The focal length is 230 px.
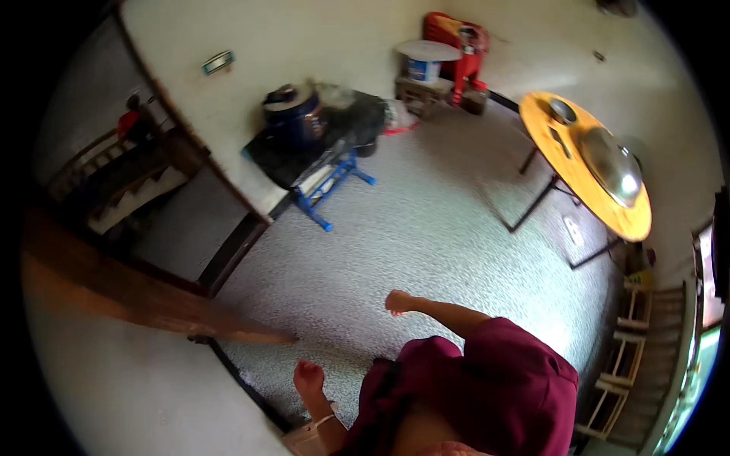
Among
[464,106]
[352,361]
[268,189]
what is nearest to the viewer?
[352,361]

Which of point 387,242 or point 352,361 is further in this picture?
point 387,242

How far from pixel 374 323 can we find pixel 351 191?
3.145 feet

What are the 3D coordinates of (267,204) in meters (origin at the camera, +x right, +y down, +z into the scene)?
(-0.755, -0.271, 1.470)

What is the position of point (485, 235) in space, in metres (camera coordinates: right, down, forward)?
(0.768, -0.055, 1.506)

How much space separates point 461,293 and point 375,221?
755 mm

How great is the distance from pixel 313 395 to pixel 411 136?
196.6 cm

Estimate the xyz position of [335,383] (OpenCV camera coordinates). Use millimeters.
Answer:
(-243, 845, 1202)

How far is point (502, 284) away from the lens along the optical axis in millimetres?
1375

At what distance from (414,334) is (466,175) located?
1.264 metres

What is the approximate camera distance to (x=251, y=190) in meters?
1.218

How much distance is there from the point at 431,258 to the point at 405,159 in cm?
84.2

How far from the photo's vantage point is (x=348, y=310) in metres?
1.372

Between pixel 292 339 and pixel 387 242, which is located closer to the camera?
pixel 292 339

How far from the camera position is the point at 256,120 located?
914 mm

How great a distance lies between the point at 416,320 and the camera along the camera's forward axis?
133.5cm

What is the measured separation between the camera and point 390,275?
1455 millimetres

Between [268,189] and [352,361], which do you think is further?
[268,189]

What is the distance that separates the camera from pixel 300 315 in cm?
139.3

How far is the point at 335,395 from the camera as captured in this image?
116.9 cm

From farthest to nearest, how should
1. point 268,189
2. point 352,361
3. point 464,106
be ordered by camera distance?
point 464,106 > point 268,189 > point 352,361

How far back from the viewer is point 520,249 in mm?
1459

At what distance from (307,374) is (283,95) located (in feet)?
3.421
